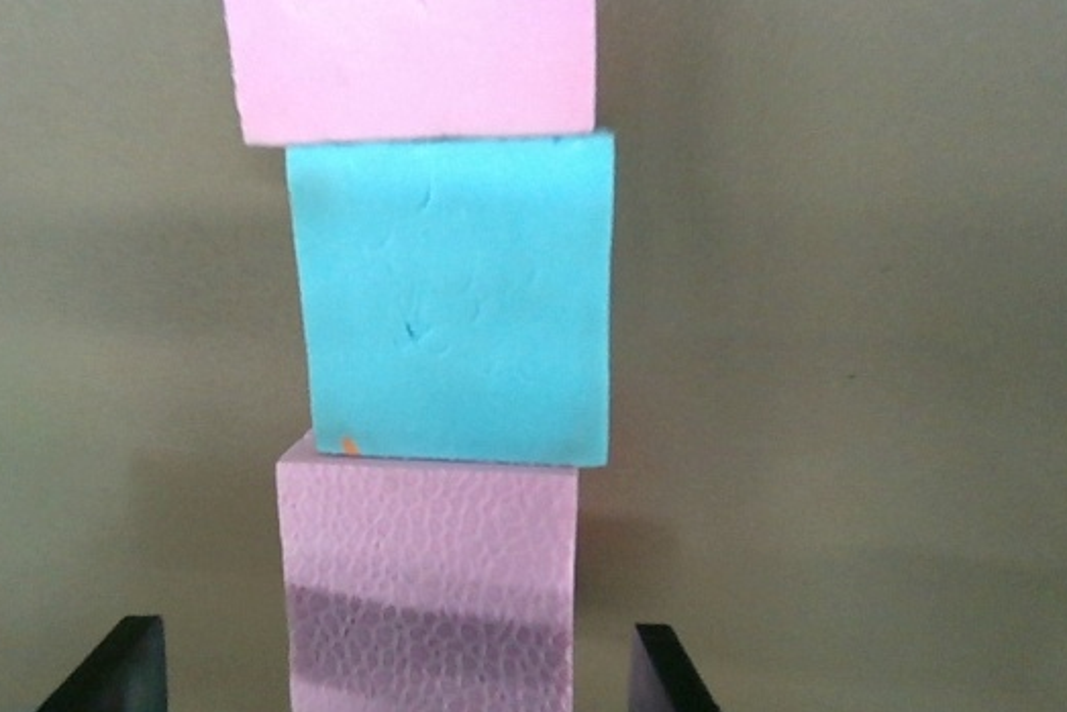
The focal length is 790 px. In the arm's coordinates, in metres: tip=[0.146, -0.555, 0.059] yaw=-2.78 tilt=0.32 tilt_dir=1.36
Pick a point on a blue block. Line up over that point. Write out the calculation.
Blue block: at (453, 258)
Spot straight below the gripper: (399, 661)
Gap right in the image ≈ 0.012 m
Gap up in the image ≈ 0.084 m
Image right, in the arm's axes = (cos(yaw), sin(yaw)) = (cos(-2.78), sin(-2.78)) = (-0.935, -0.354)
Image up, in the arm's axes = (-sin(yaw), cos(yaw)) = (0.354, -0.935)
Move = gap right * image right + gap up * image up = 0.012 * (-0.935, -0.354) + 0.084 * (0.354, -0.935) = (0.019, -0.083) m
Target = tip + move = (0.146, -0.555) + (0.019, -0.083) = (0.165, -0.638) m
Length of the move = sqrt(0.019^2 + (-0.083)^2) = 0.085 m
Lined up before moving (within 0.02 m)? 0.085 >= 0.02, so no
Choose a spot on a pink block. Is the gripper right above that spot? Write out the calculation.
Pink block: at (427, 570)
Spot straight below the gripper: (399, 661)
Gap right in the image ≈ 0.006 m
Gap up in the image ≈ 0.022 m
Image right, in the arm's axes = (cos(yaw), sin(yaw)) = (cos(-2.78), sin(-2.78)) = (-0.935, -0.354)
Image up, in the arm's axes = (-sin(yaw), cos(yaw)) = (0.354, -0.935)
Move = gap right * image right + gap up * image up = 0.006 * (-0.935, -0.354) + 0.022 * (0.354, -0.935) = (0.002, -0.023) m
Target = tip + move = (0.146, -0.555) + (0.002, -0.023) = (0.148, -0.578) m
Length of the move = sqrt(0.002^2 + (-0.023)^2) = 0.023 m
Lined up (within 0.02 m)? 0.023 >= 0.02, so no
